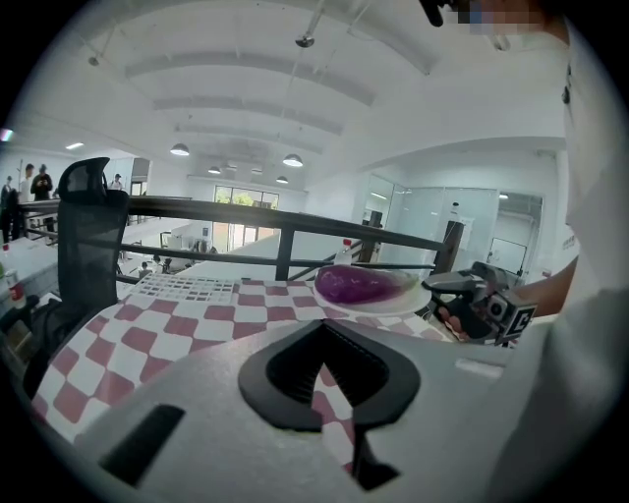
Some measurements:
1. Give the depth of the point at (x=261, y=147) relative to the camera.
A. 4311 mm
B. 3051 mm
A
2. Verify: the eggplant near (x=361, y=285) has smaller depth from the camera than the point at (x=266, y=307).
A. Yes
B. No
A
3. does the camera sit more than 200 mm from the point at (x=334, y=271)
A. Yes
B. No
B
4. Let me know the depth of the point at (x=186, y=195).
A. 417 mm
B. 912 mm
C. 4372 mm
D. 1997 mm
C
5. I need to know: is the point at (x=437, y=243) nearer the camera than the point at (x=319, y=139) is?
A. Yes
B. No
A
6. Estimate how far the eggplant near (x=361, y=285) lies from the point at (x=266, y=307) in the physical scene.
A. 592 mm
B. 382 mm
B
